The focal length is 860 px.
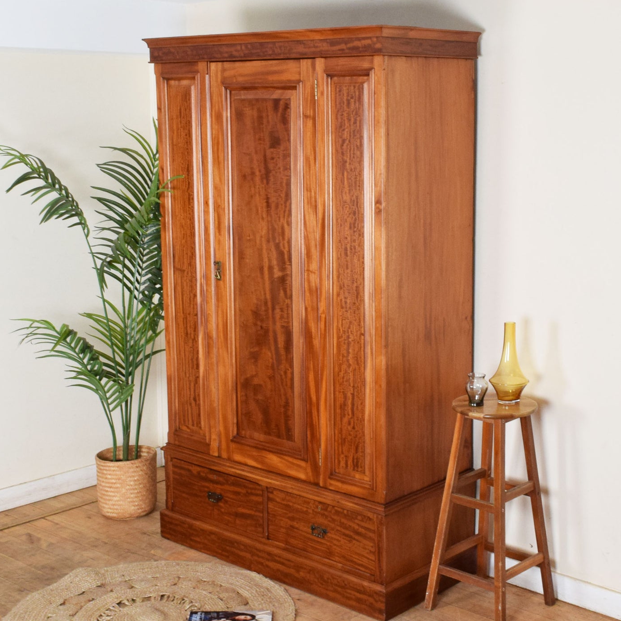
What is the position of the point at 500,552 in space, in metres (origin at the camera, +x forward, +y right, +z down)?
(2.95, 0.65, 0.83)

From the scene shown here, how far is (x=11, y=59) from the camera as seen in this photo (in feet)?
13.3

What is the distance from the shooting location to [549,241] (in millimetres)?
3128

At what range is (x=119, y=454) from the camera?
4.26 metres

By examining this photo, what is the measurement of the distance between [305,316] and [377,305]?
34 centimetres

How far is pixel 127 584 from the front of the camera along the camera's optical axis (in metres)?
3.39

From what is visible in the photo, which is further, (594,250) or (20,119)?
(20,119)

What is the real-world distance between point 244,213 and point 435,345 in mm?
895

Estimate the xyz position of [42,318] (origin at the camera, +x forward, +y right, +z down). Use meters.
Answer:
(4.29, -1.33, 0.04)

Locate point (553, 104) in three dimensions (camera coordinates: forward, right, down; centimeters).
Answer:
(306, 86, -73)

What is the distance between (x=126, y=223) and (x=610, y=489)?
231 centimetres

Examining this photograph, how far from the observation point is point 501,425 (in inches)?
117

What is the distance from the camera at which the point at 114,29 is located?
12.9 feet

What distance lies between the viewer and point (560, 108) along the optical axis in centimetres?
305

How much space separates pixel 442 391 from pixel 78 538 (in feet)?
5.92

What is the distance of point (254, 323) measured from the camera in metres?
3.40

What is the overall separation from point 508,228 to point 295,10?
140cm

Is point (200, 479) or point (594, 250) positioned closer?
point (594, 250)

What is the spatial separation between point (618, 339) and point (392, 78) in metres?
1.18

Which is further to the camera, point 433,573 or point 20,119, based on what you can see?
point 20,119

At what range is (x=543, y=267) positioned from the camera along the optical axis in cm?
316
